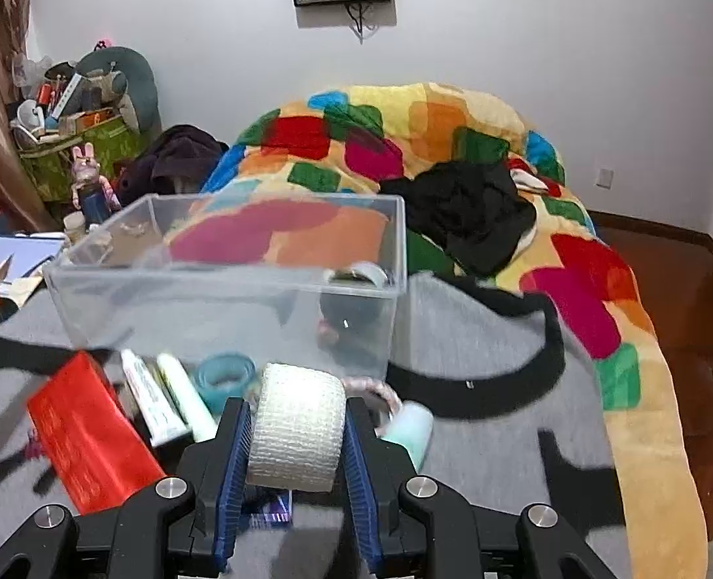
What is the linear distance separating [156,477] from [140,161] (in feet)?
3.462

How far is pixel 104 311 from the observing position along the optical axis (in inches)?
9.81

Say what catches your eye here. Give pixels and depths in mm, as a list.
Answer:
- white gauze roll (297, 426): 100 mm
- grey blanket (495, 467): 201 mm

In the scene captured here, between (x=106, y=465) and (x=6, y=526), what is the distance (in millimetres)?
80

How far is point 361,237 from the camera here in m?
0.368

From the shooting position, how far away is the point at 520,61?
145.0cm

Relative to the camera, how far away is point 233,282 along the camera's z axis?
0.732 feet

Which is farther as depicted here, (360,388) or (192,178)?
(192,178)

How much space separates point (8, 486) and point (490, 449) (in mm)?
289

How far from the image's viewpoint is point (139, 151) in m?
1.672

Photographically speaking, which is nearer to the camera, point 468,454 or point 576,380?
point 468,454

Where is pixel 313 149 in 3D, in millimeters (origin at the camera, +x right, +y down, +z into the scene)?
(-87, -306, 842)

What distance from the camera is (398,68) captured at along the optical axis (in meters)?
1.553

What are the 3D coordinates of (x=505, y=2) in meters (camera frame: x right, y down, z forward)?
(0.678, -1.188, 1.298)

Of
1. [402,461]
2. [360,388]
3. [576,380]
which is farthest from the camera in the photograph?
[576,380]

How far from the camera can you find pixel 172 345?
258 mm

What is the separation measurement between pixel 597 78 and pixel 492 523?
200.6 centimetres

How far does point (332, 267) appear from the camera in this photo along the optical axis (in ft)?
1.263
